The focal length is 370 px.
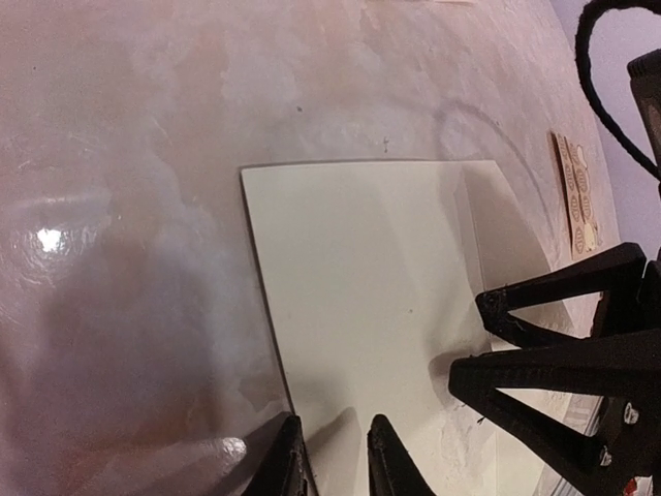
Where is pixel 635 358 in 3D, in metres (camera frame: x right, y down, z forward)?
(0.085, 0.031, 0.074)

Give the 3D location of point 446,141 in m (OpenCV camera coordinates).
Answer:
(0.052, -0.049, 0.156)

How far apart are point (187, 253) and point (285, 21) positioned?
3.35 inches

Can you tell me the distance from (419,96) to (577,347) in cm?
11.8

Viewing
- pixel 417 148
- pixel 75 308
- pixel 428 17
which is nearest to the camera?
pixel 75 308

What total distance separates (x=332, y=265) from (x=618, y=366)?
0.091 m

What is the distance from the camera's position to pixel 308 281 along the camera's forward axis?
0.104m

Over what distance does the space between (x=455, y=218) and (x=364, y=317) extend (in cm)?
6.6

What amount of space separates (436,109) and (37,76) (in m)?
0.153

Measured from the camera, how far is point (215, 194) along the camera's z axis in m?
0.090

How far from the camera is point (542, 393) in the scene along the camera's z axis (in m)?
0.205

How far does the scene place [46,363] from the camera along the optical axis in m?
0.060

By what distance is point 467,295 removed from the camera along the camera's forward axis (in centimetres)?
15.1

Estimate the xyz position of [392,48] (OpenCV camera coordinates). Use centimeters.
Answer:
(2.7, -8.7, 14.2)

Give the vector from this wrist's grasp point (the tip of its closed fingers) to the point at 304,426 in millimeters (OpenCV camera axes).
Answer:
(-9, 1, 4)

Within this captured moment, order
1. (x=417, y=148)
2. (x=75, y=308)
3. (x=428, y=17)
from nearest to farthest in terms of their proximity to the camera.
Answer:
1. (x=75, y=308)
2. (x=417, y=148)
3. (x=428, y=17)

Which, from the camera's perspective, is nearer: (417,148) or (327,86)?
(327,86)

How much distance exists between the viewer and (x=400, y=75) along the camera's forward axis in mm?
142

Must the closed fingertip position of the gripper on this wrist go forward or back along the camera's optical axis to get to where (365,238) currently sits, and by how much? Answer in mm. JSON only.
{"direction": "forward", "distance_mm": 25}

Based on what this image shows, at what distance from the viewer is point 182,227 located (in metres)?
0.084

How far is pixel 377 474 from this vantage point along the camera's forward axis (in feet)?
0.243

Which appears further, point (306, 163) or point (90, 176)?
point (306, 163)

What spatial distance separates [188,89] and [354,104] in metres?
0.060

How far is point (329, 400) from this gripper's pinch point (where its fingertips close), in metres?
0.011

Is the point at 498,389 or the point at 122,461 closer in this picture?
the point at 122,461

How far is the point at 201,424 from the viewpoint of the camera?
3.18 inches

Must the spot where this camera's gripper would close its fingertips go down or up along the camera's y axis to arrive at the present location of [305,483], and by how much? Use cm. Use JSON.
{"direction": "down", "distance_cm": 2.0}
